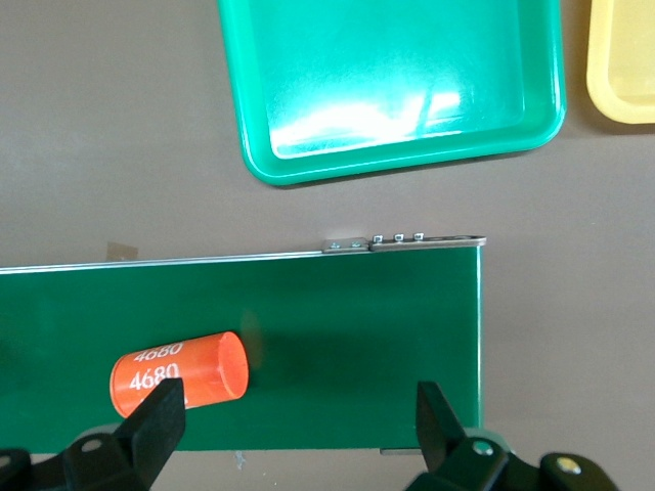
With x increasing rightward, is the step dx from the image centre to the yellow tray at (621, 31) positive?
yes

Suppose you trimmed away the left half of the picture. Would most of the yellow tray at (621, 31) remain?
yes

